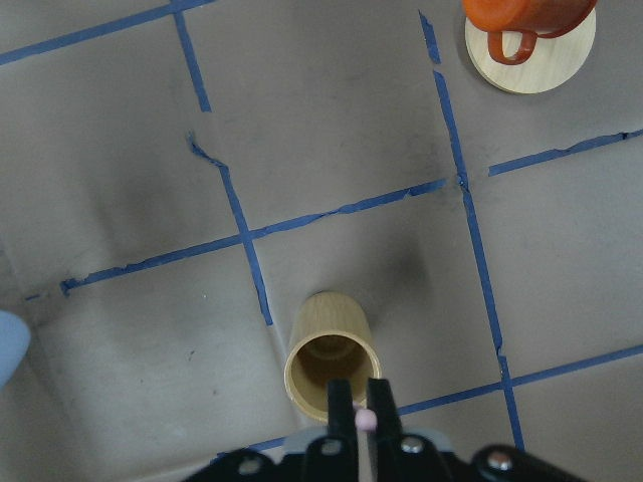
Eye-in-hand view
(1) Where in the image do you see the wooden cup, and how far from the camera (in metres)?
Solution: (331, 355), 0.505 m
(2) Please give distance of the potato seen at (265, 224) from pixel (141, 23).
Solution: not in this picture
